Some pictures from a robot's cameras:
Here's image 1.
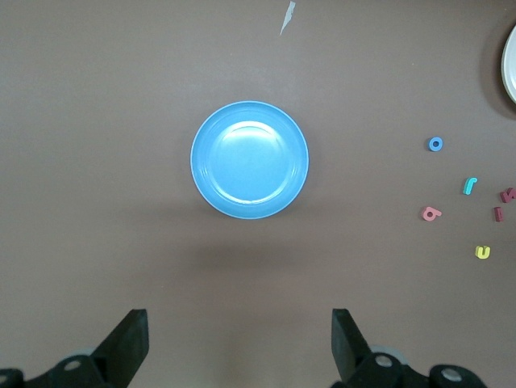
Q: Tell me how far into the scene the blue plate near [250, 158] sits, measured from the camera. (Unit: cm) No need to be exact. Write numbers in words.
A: fifty-four centimetres
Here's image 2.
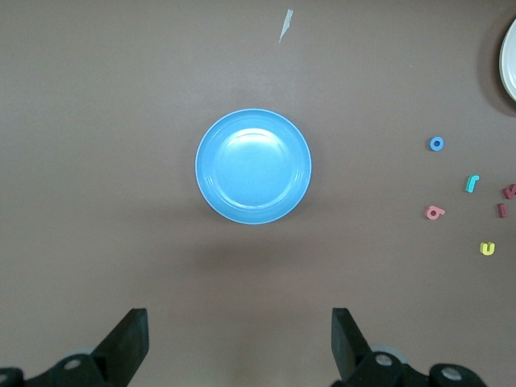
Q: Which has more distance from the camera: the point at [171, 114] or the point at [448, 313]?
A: the point at [448, 313]
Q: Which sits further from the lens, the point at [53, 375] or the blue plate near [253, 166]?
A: the blue plate near [253, 166]
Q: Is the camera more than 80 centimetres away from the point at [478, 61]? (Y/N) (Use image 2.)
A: N
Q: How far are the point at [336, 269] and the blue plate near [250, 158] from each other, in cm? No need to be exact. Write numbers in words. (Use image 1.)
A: twenty-six centimetres
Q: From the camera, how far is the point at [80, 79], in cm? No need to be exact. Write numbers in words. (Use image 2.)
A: fifty-two centimetres
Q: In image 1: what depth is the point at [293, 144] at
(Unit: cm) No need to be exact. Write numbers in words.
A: fifty-four centimetres
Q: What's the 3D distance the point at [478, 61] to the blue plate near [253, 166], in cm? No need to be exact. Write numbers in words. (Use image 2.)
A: forty-four centimetres
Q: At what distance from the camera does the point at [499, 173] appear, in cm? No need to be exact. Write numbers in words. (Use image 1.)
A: fifty-eight centimetres
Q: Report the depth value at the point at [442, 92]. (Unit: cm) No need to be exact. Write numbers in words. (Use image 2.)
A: fifty-five centimetres
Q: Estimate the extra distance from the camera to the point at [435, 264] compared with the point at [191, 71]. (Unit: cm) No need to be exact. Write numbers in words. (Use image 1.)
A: eight centimetres
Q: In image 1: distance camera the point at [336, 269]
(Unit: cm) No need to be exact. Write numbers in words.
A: fifty-nine centimetres
